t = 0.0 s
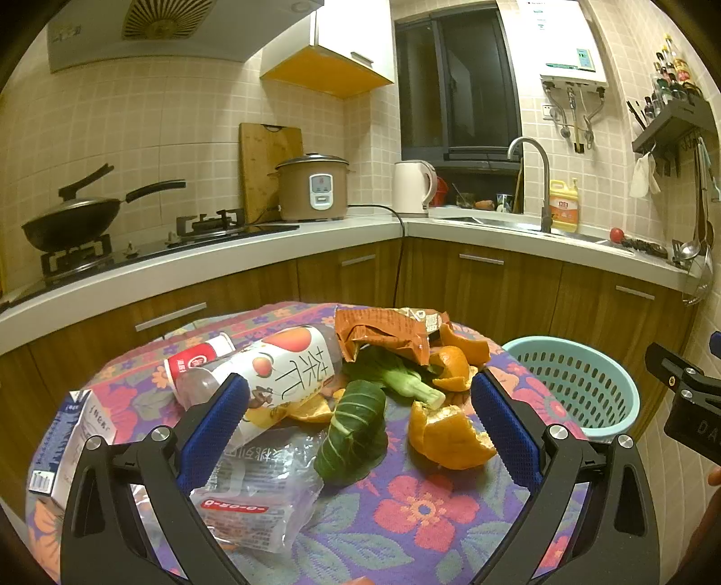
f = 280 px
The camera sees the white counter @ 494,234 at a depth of 71.3 cm.
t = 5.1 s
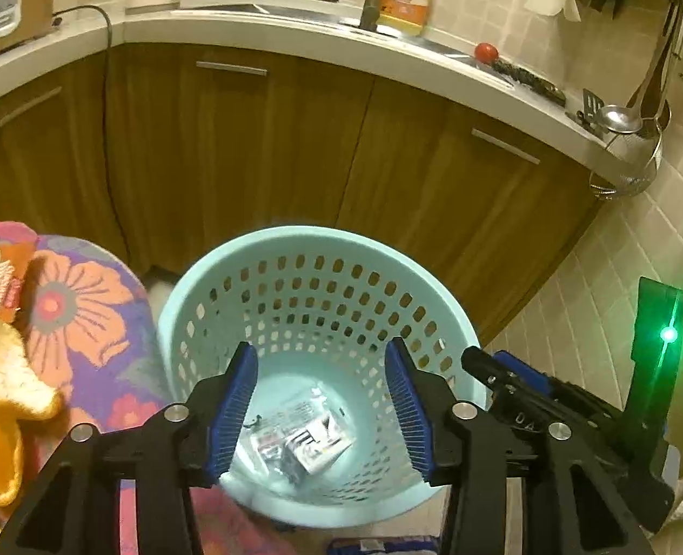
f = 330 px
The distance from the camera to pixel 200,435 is 7.0 cm.
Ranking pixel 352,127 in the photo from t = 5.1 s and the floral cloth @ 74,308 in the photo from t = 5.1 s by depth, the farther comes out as pixel 352,127 in the photo from t = 5.1 s.
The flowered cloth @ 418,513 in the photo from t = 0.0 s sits 13.6 cm from the camera.
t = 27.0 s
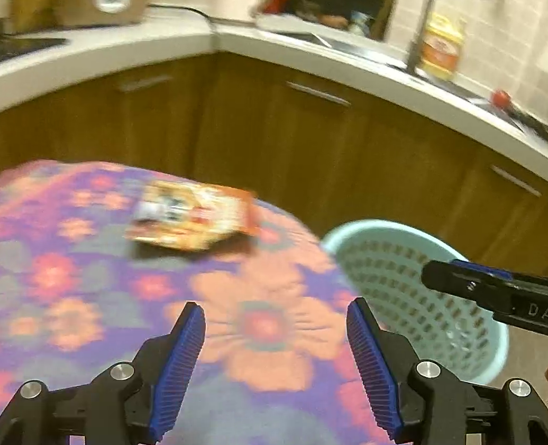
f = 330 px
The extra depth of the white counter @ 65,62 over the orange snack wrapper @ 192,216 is 8.7 cm.
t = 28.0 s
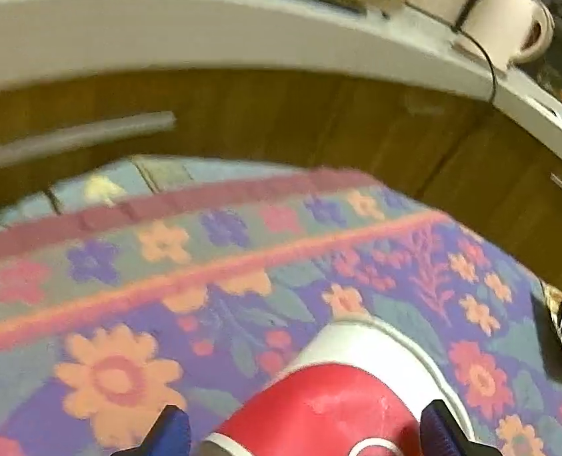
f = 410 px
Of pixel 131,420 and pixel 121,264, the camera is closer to pixel 131,420.
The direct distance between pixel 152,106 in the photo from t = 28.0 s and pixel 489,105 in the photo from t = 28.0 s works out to 68.9 cm.
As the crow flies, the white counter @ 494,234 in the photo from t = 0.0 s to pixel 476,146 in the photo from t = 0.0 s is 81.1 cm.
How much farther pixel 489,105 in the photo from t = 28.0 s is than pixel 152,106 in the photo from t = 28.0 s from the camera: 45.2 cm.
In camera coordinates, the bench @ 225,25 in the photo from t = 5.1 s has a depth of 40.8 cm.
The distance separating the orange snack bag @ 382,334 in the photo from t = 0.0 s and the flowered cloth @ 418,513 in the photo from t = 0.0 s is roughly 17.0 cm.
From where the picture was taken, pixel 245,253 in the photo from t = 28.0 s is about 22.1 cm away.
